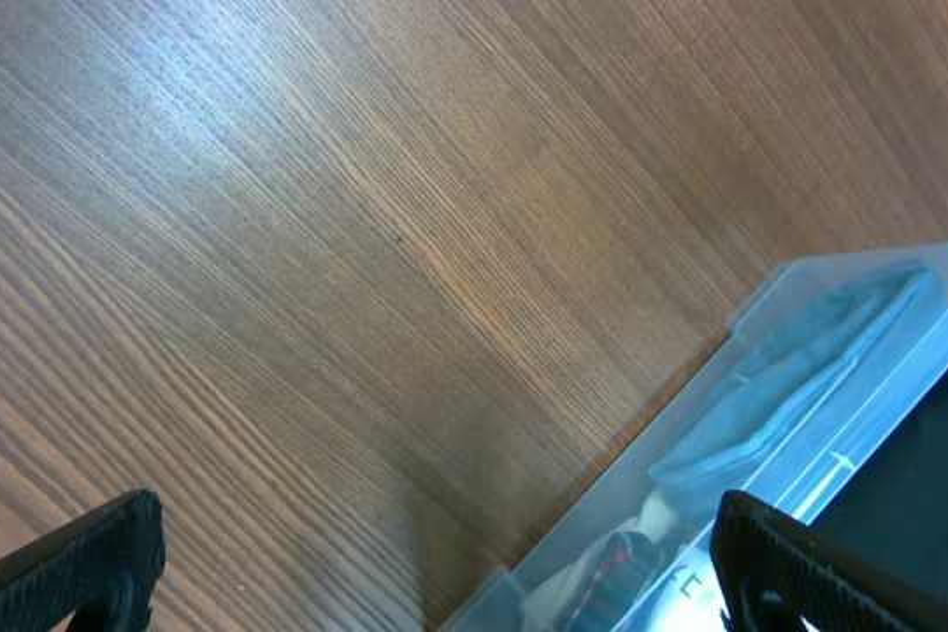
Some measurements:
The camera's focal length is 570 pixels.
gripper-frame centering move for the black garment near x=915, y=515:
right by 9 in, down by 5 in
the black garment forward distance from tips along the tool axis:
5 in
